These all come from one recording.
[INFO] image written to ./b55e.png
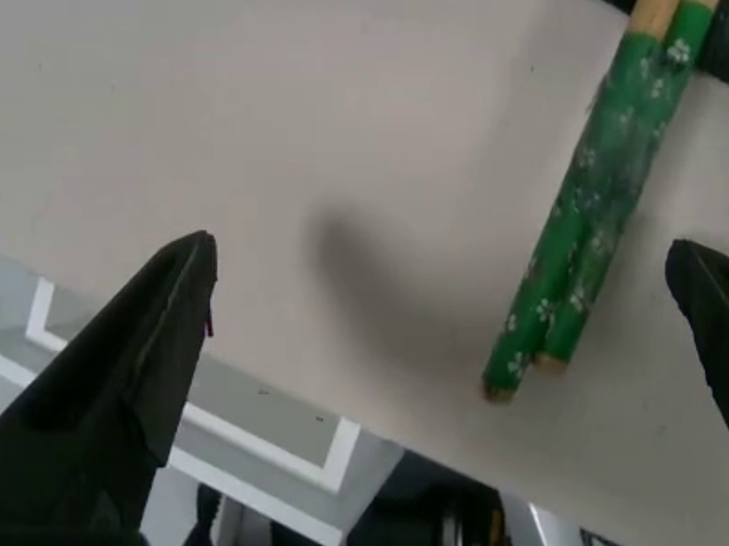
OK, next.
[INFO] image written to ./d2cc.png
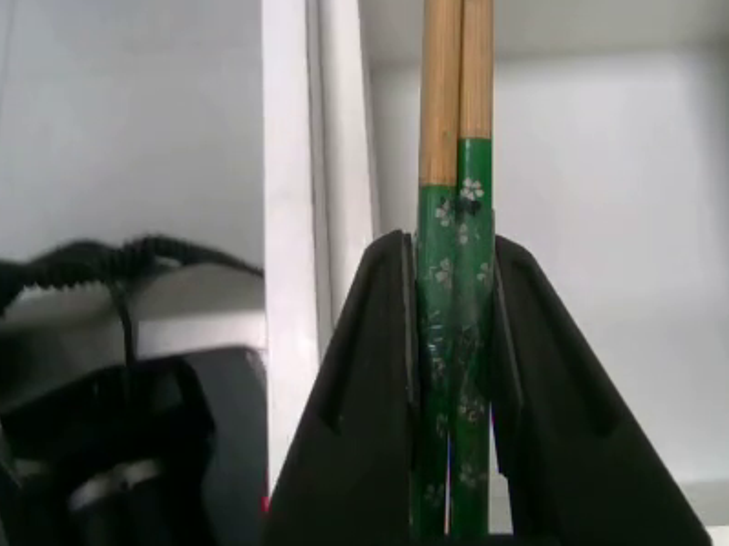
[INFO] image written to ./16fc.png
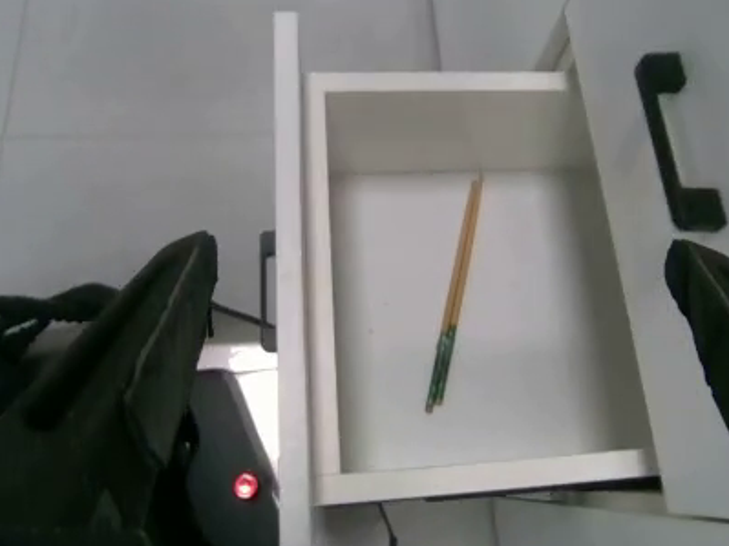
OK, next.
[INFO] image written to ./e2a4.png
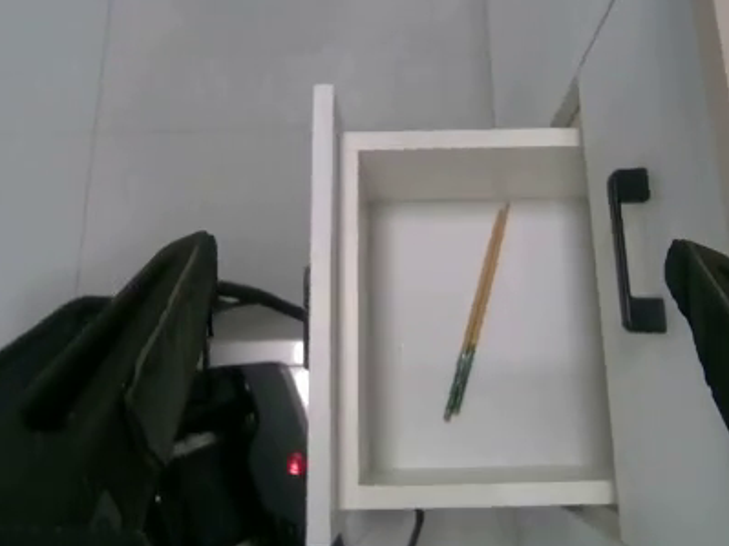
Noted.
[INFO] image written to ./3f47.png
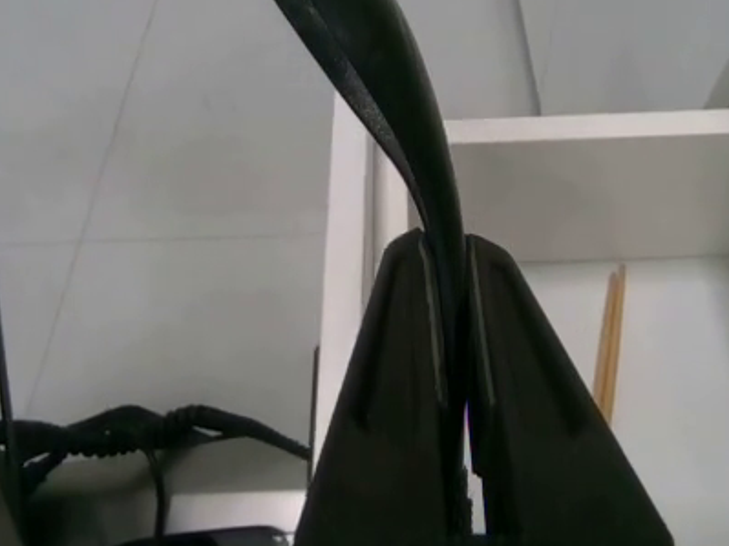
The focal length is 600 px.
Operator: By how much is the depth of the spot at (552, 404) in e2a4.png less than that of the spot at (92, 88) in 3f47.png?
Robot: 563mm
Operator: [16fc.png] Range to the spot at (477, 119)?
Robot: 530mm
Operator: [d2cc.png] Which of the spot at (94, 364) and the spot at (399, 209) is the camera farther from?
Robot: the spot at (94, 364)
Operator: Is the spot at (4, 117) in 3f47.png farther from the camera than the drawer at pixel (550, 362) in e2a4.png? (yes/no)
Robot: yes
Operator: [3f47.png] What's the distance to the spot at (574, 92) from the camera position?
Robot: 654mm
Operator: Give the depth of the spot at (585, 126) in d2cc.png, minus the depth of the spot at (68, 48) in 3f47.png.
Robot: -854mm
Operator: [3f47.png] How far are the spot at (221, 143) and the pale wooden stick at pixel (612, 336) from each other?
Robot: 807mm
